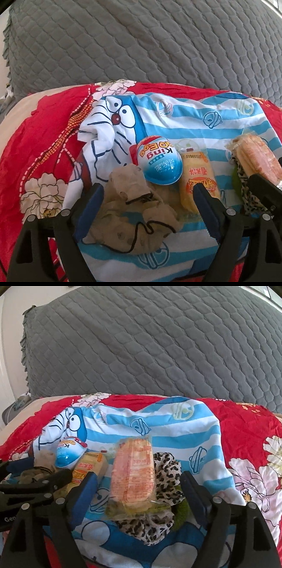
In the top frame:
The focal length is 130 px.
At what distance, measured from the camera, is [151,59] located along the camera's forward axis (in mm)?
354

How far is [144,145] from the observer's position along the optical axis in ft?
0.465

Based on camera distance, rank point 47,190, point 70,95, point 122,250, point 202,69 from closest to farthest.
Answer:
point 122,250 → point 47,190 → point 70,95 → point 202,69

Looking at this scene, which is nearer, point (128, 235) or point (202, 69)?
point (128, 235)

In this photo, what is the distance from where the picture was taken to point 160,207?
9.7cm

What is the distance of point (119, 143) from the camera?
0.608 feet

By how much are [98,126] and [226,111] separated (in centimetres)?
20.0

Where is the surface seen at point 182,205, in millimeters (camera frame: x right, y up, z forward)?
(43, -66, 122)

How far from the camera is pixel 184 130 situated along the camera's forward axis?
0.689 feet

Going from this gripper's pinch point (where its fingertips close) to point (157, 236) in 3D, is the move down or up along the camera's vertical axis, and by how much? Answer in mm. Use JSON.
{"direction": "down", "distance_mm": 35}

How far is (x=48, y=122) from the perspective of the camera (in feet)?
0.733

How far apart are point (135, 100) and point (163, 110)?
0.046 metres

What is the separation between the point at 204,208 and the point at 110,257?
0.276 ft

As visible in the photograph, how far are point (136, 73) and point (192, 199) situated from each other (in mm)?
385

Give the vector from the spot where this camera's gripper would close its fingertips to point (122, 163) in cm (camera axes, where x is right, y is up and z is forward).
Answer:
(-3.2, 1.3, 4.4)

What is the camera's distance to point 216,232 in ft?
0.184

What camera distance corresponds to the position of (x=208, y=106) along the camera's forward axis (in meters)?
0.197

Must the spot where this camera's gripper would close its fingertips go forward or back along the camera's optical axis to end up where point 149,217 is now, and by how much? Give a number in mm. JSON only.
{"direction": "back", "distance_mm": 35}

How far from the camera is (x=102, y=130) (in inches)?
5.95

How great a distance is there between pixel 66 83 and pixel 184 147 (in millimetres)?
432

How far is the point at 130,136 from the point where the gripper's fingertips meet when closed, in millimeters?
85

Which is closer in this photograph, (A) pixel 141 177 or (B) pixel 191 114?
(A) pixel 141 177

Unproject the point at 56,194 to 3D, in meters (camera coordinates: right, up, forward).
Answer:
(-0.112, -0.067, 0.140)

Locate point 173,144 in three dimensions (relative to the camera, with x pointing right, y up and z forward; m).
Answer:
(0.048, -0.005, 0.196)

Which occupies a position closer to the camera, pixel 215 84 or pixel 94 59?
pixel 94 59

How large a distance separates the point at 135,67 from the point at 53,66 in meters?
0.286

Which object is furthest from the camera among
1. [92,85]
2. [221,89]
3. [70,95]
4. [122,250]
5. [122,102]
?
[221,89]
